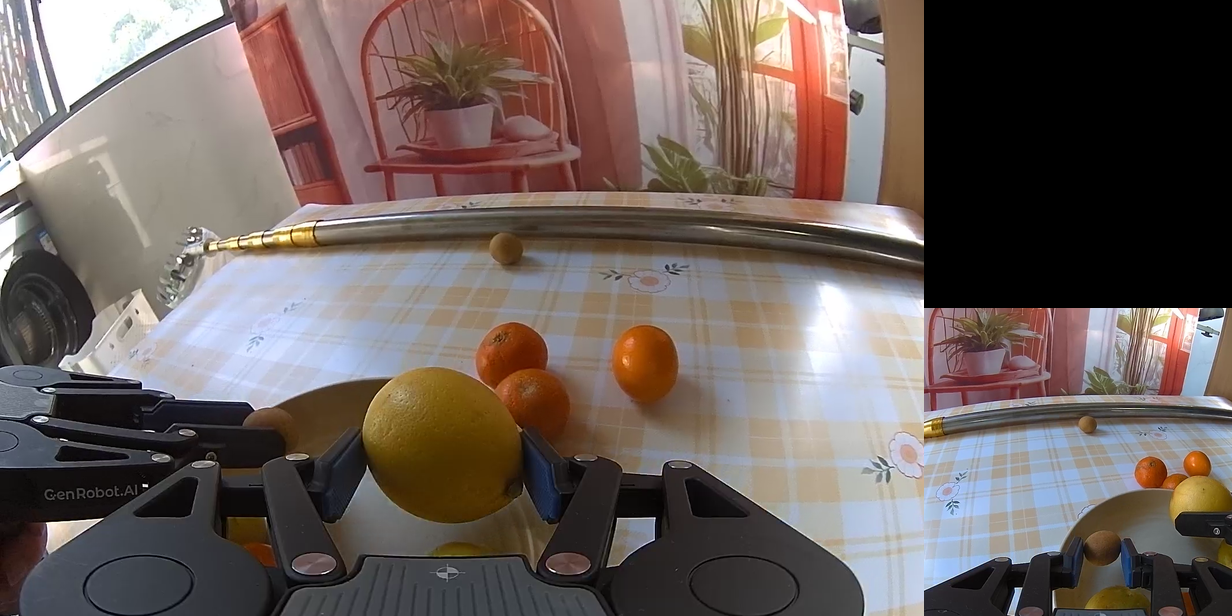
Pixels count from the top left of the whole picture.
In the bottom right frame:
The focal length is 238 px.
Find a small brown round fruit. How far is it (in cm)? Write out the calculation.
Pixel: (1102, 547)
Edge pixels: (1102, 530), (1102, 566)
Span in pixels = 566 − 530 = 36 px
True span ≈ 2.3 cm
Depth = focal length × true span / span in pixels = 238 × 2.3 / 36 = 15.2 cm
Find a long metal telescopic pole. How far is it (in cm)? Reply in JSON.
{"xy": [1073, 415], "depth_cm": 37.3}
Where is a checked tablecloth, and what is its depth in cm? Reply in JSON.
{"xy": [978, 475], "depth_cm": 26.2}
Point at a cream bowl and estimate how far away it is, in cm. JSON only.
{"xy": [1137, 507], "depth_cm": 22.8}
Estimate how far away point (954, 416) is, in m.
0.317
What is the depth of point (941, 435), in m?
0.317
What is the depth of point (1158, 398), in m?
0.531
